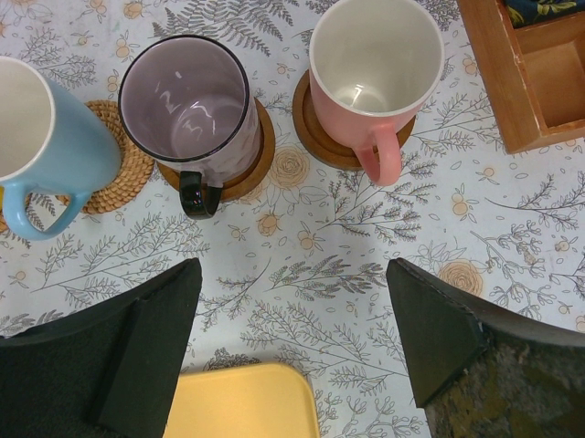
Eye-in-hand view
Q1. Looking at this photo, what's the depth of the surface at 388,45?
A1. 25.6cm

Q2. Is the woven coaster near 123,164 less than 51cm out from the lens?
A2. yes

Q3. Measure the straight-line distance from the woven coaster near 123,164 to the surface at 415,231.
A3. 27.0cm

Q4. How much distance separates the camera from the surface at 332,276?
A4. 31.3cm

Q5. How far away from the viewer does the surface at 239,371 sit?
A5. 30.2cm

Q6. What's the camera depth reading for the surface at 43,404?
A6. 6.1cm

